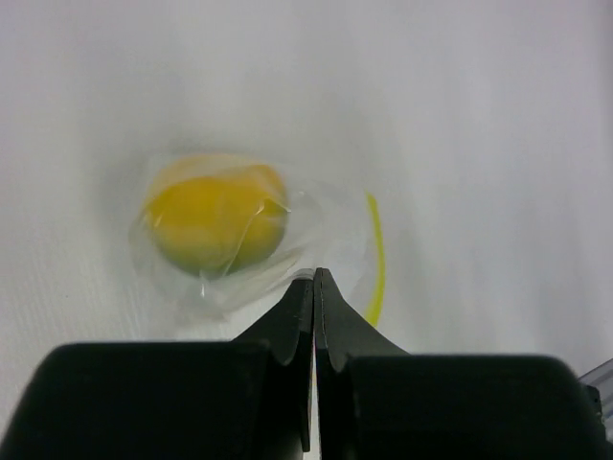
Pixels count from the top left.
Q: What's the z-distance of the zip-top bag seen at (287, 264) from the camera? Use a full sentence.
A: From the lens, the zip-top bag seen at (287, 264) is about 273mm away.
Q: Depth check: which is nearer the camera, the yellow zip strip seen at (380, 260) or the fake food seen at (215, 225)? Use a full sentence.
A: Of the yellow zip strip seen at (380, 260) and the fake food seen at (215, 225), the one in front from the camera's view is the fake food.
Q: Of the spot at (113, 87) and the spot at (375, 245), which is a longer way from the camera? Use a full sentence.
A: Of the spot at (113, 87) and the spot at (375, 245), the more distant from the viewpoint is the spot at (375, 245).
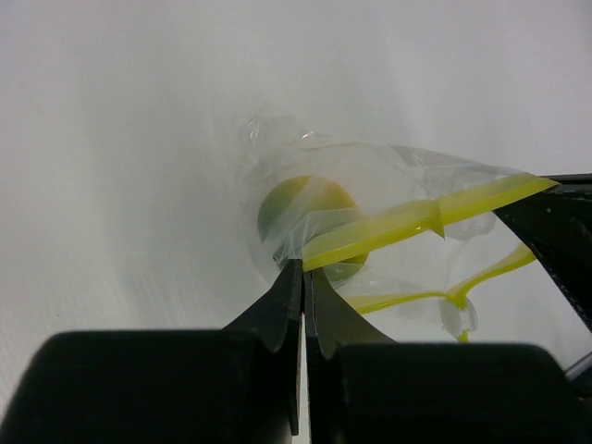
Q: What's the z-distance of the yellow zip strip seen at (416, 217) from the camera? Use a full sentence.
A: From the lens, the yellow zip strip seen at (416, 217) is about 134mm away.
Q: Depth check: which is nearer the camera, the spot at (471, 50) or the spot at (278, 54)? Use a full sentence.
A: Of the spot at (471, 50) and the spot at (278, 54), the one in front from the camera's view is the spot at (278, 54).
Q: Of the spot at (506, 62) and the spot at (431, 292), which is a longer way from the camera? Use a full sentence.
A: Of the spot at (506, 62) and the spot at (431, 292), the more distant from the viewpoint is the spot at (506, 62).
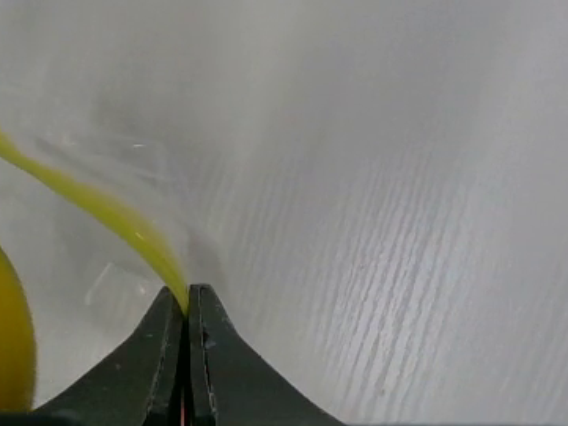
Q: What's the z-distance of the spot at (446, 247) from the camera? Use a full sentence.
A: From the lens, the spot at (446, 247) is about 243mm away.
